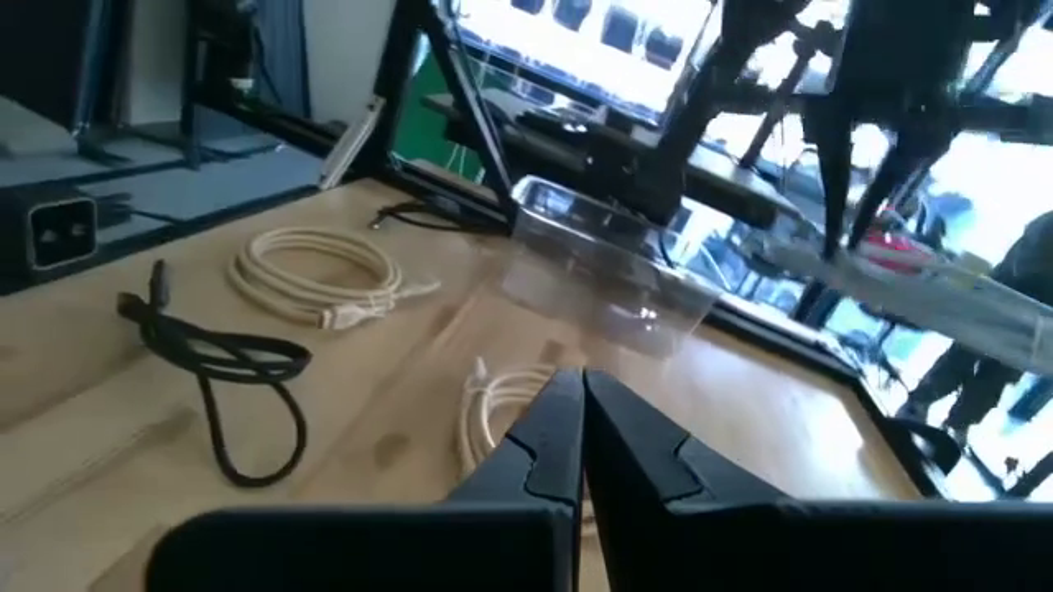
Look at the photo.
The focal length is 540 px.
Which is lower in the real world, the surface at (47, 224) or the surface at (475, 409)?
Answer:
The surface at (475, 409) is lower.
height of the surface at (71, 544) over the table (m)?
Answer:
Its height is 0.000 m.
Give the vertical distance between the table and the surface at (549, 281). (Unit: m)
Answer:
Its height is 0.034 m.
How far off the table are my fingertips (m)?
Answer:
I'd estimate 0.192 m.
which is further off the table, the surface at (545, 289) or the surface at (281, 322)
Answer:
The surface at (545, 289) is higher.
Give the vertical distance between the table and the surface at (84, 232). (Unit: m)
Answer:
Its height is 0.031 m.
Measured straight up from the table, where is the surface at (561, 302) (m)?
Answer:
It's 0.017 m up.
